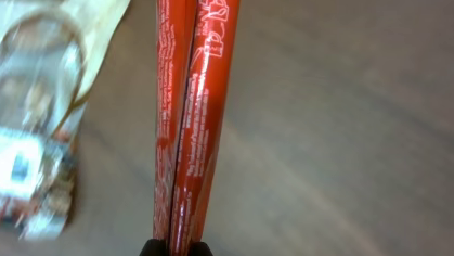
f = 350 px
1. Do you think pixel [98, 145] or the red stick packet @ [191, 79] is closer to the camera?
red stick packet @ [191, 79]
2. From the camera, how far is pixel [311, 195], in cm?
26.6
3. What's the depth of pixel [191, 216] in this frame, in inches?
3.4
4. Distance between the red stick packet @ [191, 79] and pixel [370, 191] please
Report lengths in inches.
8.8
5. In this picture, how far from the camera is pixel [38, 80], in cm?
24.4
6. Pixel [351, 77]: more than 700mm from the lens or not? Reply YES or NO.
NO.
